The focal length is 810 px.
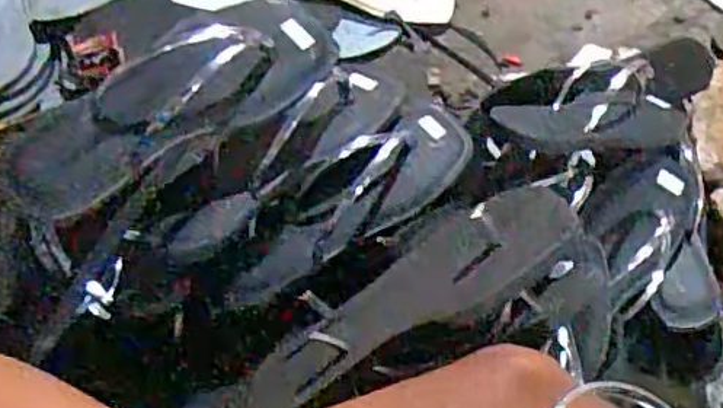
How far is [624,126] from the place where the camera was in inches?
25.77

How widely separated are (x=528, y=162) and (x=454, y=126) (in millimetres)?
71

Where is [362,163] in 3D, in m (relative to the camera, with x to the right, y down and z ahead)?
(0.003, -0.031, 0.627)

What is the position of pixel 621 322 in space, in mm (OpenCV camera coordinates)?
(207, 94, 628)

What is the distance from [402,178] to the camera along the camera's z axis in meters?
0.64

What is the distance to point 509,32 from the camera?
1058 mm

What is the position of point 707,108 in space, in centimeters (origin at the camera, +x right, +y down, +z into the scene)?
(34.8, -9.6, 77.7)

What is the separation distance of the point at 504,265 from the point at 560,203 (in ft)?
0.22

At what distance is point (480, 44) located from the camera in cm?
105.4

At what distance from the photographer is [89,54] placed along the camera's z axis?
1.05m

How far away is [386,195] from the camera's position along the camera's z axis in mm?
634

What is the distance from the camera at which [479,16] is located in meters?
1.08

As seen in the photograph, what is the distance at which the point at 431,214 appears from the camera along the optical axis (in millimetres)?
633

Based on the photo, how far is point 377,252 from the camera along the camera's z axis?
0.63 meters

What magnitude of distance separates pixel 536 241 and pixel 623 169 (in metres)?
0.10

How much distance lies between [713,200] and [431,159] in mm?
271
